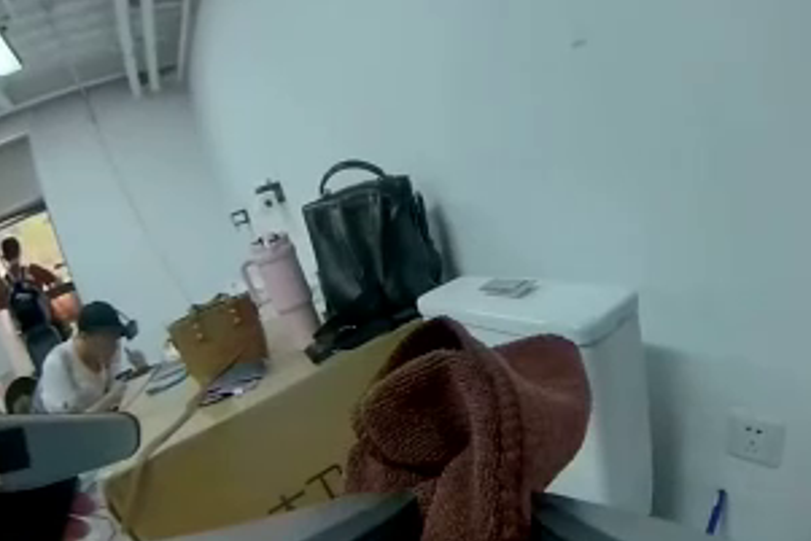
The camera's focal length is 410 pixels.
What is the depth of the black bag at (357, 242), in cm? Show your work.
True size ≈ 23.7 cm
Opposite edges: (315, 253), (426, 227)
Apparent size = √((426 - 315)² + (253 - 227)²) = 114 px
Distance from the camera = focal length × true size / apparent size = 410 × 23.7 / 114 = 85.2 cm
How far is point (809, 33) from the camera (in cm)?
31.1
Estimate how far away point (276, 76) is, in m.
1.371
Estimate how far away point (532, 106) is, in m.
0.621
